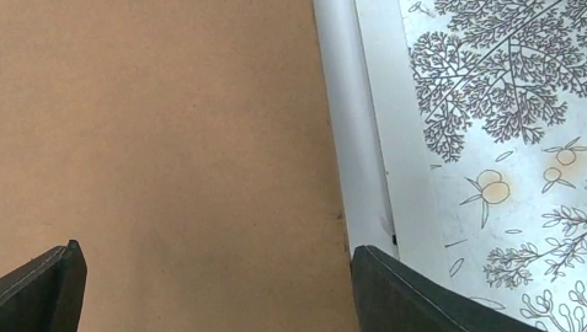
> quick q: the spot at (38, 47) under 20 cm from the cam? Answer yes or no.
no
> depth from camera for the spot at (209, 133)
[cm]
25.2 cm
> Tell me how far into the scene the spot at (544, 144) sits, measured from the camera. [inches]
9.3 in
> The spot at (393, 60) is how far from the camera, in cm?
25.8 cm
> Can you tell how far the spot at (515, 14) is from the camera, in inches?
9.7 in
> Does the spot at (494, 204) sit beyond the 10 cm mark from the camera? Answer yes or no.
yes
